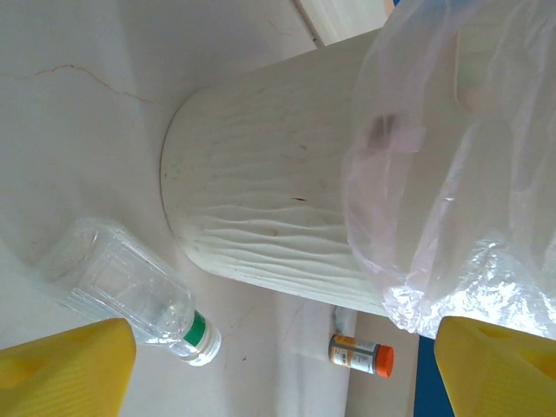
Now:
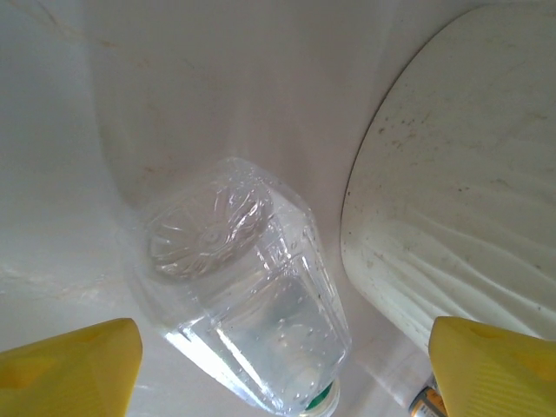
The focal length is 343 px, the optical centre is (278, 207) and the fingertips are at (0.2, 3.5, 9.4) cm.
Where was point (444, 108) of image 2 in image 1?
[185, 152]
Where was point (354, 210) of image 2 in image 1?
[174, 223]
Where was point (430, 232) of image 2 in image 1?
[206, 213]
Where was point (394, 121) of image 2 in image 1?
[169, 167]
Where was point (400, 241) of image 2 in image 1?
[197, 226]
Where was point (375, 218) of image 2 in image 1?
[183, 220]
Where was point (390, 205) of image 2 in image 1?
[185, 211]
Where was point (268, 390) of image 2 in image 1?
[144, 322]
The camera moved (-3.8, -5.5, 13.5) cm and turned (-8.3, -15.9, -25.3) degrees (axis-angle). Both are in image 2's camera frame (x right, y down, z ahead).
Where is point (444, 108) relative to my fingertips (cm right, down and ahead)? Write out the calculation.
Same point in image 1: (185, 152)
Lens distortion: small
Corrected for the turn = (185, 152) rotated by (8.3, 15.9, 25.3) degrees = (321, 88)
Shift in x = 321 - 444 = -123 px
Pixels from centre = 321 - 278 = 43 px
Depth = (focal length * move right - pixels from centre * move ahead) / shift = (343 * (-3.8) - 43 * 13.5) / (-123) = (-1303.4 - 580.5) / (-123) = -1883.9 / (-123) = 15.3 cm
Right of the camera = (x - centre x) * depth / focal length = (444 - 278) * 15.3 / 343 = 7.4 cm
Down from the camera = (y - centre y) * depth / focal length = (108 - 207) * 15.3 / 343 = -4.4 cm
From the fingertips = (right, down, depth) - fingertips = (7.4, -4.4, 15.3) - (0.2, 3.5, 9.4) = (7.2, -7.9, 5.9) cm
Is that point where the fingertips would close? no
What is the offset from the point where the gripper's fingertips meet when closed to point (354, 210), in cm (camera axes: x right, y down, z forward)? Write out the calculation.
Same point in image 1: (174, 223)
Lens distortion: small
Corrected for the turn = (174, 223) rotated by (8.3, 15.9, 25.3) degrees = (283, 151)
Shift in x = 283 - 354 = -71 px
Pixels from centre = 283 - 278 = 5 px
Depth = (focal length * move right - pixels from centre * move ahead) / shift = (343 * (-3.8) - 5 * 13.5) / (-71) = (-1303.4 - 67.5) / (-71) = -1370.9 / (-71) = 19.3 cm
Right of the camera = (x - centre x) * depth / focal length = (354 - 278) * 19.3 / 343 = 4.3 cm
Down from the camera = (y - centre y) * depth / focal length = (210 - 207) * 19.3 / 343 = 0.2 cm
From the fingertips = (right, down, depth) - fingertips = (4.3, 0.2, 19.3) - (0.2, 3.5, 9.4) = (4.1, -3.3, 9.9) cm
Is that point where the fingertips would close? no
